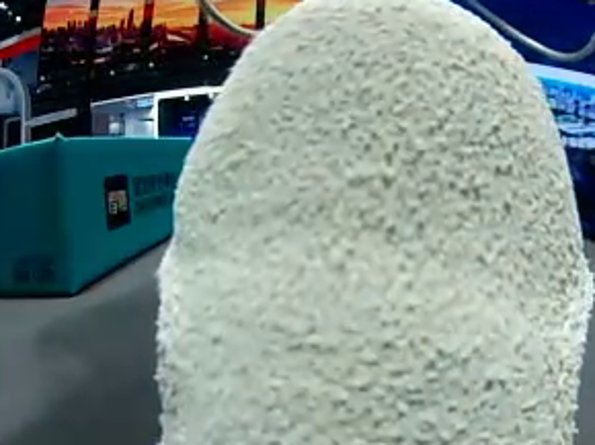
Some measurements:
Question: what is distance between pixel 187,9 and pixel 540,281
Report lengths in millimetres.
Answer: 5793 millimeters

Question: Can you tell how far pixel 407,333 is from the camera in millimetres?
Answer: Estimated at 50 millimeters.

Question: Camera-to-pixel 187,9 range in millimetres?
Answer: It's about 4937 millimeters away.

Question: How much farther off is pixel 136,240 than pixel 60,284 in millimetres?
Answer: The gap is 138 millimeters.

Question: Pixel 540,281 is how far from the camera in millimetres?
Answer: It's 53 millimeters away.

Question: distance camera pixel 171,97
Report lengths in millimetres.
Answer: About 5130 millimeters.

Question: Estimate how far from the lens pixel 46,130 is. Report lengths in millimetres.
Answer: Roughly 5084 millimeters from the viewpoint.

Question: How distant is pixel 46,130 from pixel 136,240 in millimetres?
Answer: The distance is about 5771 millimeters.

